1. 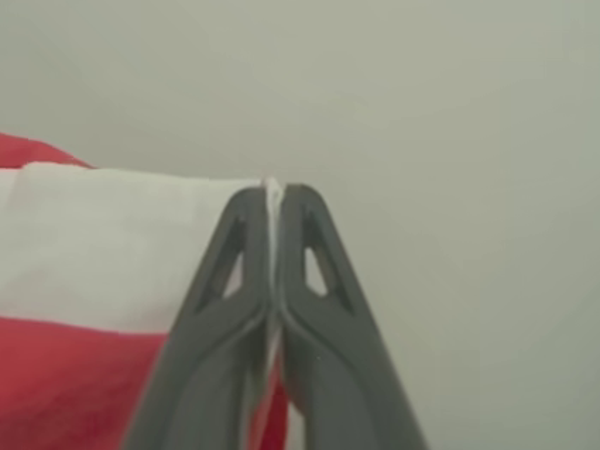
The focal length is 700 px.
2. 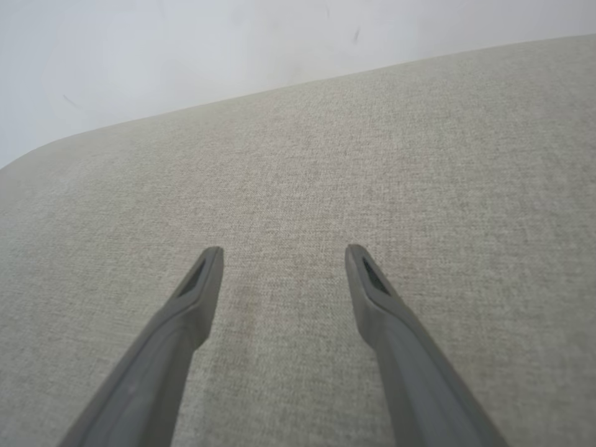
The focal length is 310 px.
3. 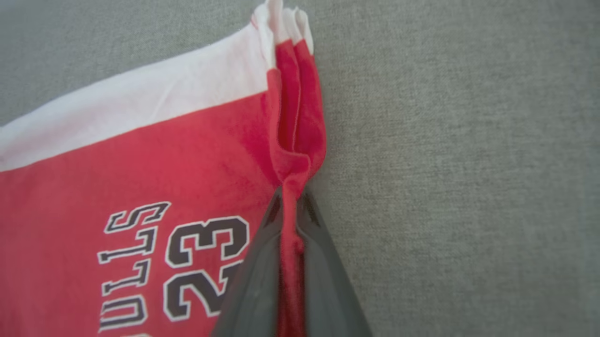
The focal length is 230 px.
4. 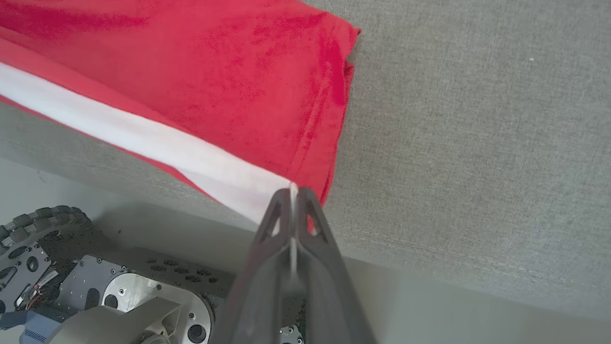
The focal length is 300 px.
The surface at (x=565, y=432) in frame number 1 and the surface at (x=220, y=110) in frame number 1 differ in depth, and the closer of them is the surface at (x=220, y=110) in frame number 1.
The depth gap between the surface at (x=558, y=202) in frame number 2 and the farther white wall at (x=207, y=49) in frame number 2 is 384 millimetres.
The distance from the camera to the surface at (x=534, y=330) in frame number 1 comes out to 534 millimetres.
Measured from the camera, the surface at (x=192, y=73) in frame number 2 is 523 millimetres away.
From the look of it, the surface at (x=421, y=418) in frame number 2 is 56 millimetres from the camera.
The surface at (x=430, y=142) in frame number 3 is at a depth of 90 millimetres.
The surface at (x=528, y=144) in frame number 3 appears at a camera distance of 82 millimetres.
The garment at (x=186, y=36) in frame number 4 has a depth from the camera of 211 millimetres.
